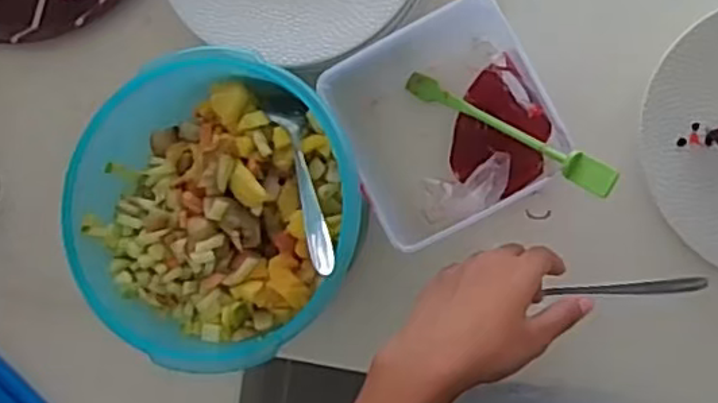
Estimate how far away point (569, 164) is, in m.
0.51
